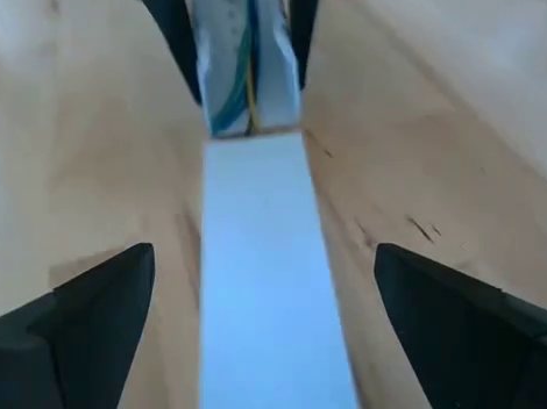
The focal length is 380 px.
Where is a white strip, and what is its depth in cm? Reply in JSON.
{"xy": [274, 354], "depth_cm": 12.9}
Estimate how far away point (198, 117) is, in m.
0.223
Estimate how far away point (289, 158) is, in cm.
18.5
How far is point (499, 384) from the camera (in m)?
0.064
